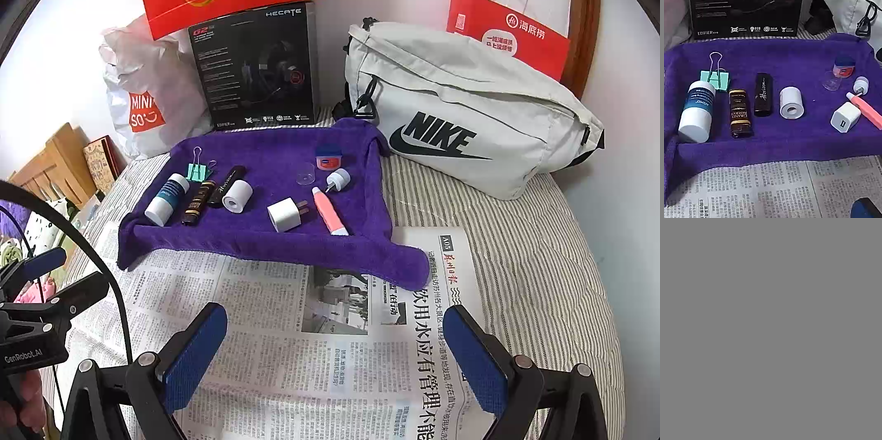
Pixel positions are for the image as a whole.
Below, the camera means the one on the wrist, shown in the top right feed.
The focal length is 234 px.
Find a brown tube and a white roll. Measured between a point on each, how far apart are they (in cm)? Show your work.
Brown tube: pixel (739, 114), depth ≈ 28.8 cm
White roll: pixel (791, 103), depth ≈ 28.0 cm
Gap across the image ≈ 6.4 cm
Depth gap = 28.8 − 28.0 = 0.8 cm
Total distance = √(gap across the image² + depth gap²) = √(6.4² + 0.8²) = 6.4 cm
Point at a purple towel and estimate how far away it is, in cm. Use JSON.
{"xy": [788, 142], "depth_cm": 23.6}
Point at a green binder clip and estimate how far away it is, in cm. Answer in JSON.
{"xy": [716, 78], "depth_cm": 32.3}
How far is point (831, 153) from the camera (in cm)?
25.4
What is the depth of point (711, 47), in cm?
35.3
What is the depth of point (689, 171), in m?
0.24
